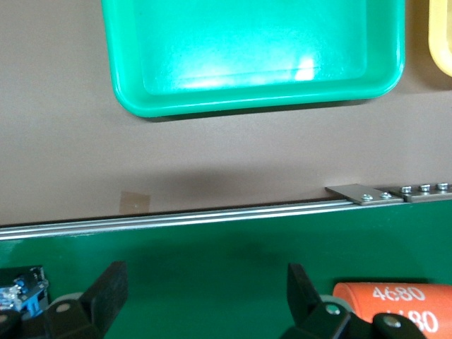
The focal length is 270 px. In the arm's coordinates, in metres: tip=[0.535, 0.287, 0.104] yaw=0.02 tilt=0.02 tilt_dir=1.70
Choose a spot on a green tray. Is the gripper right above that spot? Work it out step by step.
Green tray: at (186, 56)
Where the gripper would land: (212, 245)
Error right in the picture ≈ -0.026 m
Error up in the picture ≈ 0.158 m
Picture right, in the arm's axes = (cos(yaw), sin(yaw)) = (cos(0.02), sin(0.02)) = (1.000, 0.020)
Picture up, in the arm's axes = (-sin(yaw), cos(yaw)) = (-0.020, 1.000)
Move = error right * picture right + error up * picture up = -0.026 * (1.000, 0.020) + 0.158 * (-0.020, 1.000) = (-0.029, 0.157) m
New position = tip + move = (0.535, 0.287) + (-0.029, 0.157) = (0.506, 0.444) m
Distance to move = sqrt((-0.029)^2 + 0.157^2) = 0.160 m
Lined up (within 0.02 m)? 0.160 >= 0.02, so no
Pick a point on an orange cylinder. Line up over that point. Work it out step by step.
Orange cylinder: at (424, 303)
Where the gripper would land: (212, 245)
Error right in the picture ≈ 0.146 m
Error up in the picture ≈ -0.036 m
Picture right, in the arm's axes = (cos(yaw), sin(yaw)) = (cos(0.02), sin(0.02)) = (1.000, 0.020)
Picture up, in the arm's axes = (-sin(yaw), cos(yaw)) = (-0.020, 1.000)
Move = error right * picture right + error up * picture up = 0.146 * (1.000, 0.020) + (-0.036) * (-0.020, 1.000) = (0.147, -0.033) m
New position = tip + move = (0.535, 0.287) + (0.147, -0.033) = (0.682, 0.254) m
Distance to move = sqrt(0.147^2 + (-0.033)^2) = 0.151 m
Lined up before moving (within 0.02 m)? 0.151 >= 0.02, so no
